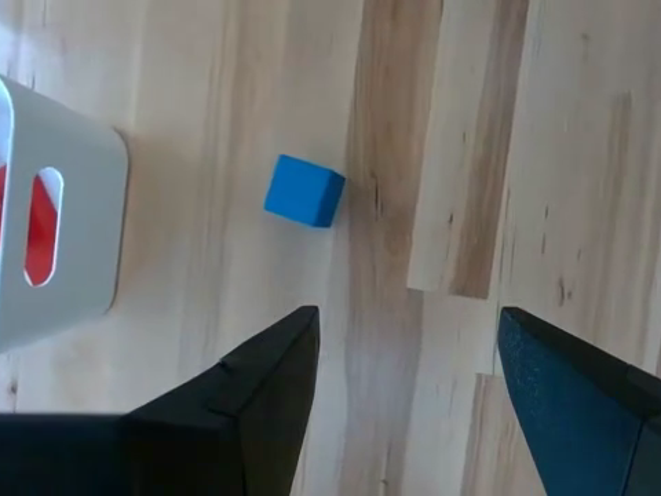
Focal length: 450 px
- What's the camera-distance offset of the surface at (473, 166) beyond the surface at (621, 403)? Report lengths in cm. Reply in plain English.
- The extra depth of the surface at (473, 166) over the surface at (621, 403) is 17.4 cm.
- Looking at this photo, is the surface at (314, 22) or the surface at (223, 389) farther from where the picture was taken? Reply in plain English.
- Of the surface at (314, 22) and the surface at (223, 389), the one sitting further away is the surface at (314, 22).
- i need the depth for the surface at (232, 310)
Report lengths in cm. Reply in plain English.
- Relative to the camera, the surface at (232, 310) sits at a depth of 27.3 cm.
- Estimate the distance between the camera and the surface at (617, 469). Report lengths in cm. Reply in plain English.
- The depth of the surface at (617, 469) is 6.2 cm.
